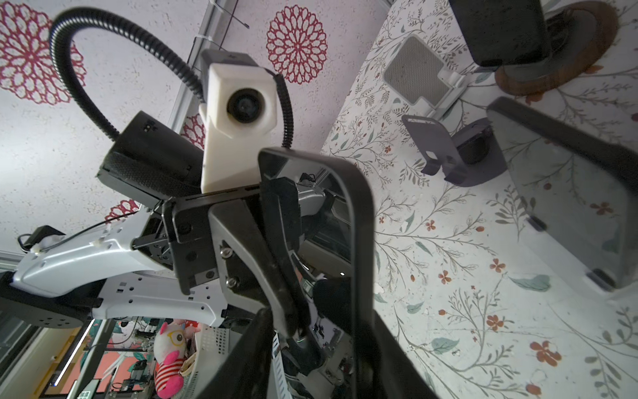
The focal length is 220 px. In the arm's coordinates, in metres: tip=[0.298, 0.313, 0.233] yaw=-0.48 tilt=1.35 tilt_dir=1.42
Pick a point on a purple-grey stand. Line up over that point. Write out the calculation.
Purple-grey stand: at (470, 147)
Where the gripper would land: (523, 357)
Gap right in the picture ≈ 0.055 m (as if seen from straight overhead; perspective puts the point's pixel left of the landing spot)
Gap up in the picture ≈ 0.195 m
Picture right, in the arm's axes = (cos(yaw), sin(yaw)) = (cos(-0.48), sin(-0.48)) = (0.887, -0.462)
Picture up, in the arm's axes = (-sin(yaw), cos(yaw)) = (0.462, 0.887)
Move = gap right × picture right + gap up × picture up = 0.055 × (0.887, -0.462) + 0.195 × (0.462, 0.887) = (0.139, 0.148) m
Goal = tip + move = (0.298, 0.313) + (0.139, 0.148) = (0.437, 0.461) m
Distance to move = √(0.139² + 0.148²) = 0.203 m
Lined up before the move (within 0.02 m)? 0.203 ≥ 0.02, so no
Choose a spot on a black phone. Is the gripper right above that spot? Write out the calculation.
Black phone: at (503, 31)
Where the gripper would land: (523, 357)
Gap right in the picture ≈ 0.136 m (as if seen from straight overhead; perspective puts the point's pixel left of the landing spot)
Gap up in the picture ≈ 0.223 m
Picture right, in the arm's axes = (cos(yaw), sin(yaw)) = (cos(-0.48), sin(-0.48)) = (0.887, -0.462)
Picture up, in the arm's axes = (-sin(yaw), cos(yaw)) = (0.462, 0.887)
Move = gap right × picture right + gap up × picture up = 0.136 × (0.887, -0.462) + 0.223 × (0.462, 0.887) = (0.224, 0.135) m
Goal = tip + move = (0.298, 0.313) + (0.224, 0.135) = (0.522, 0.448) m
Distance to move = √(0.224² + 0.135²) = 0.262 m
Lined up (within 0.02 m)? 0.262 ≥ 0.02, so no
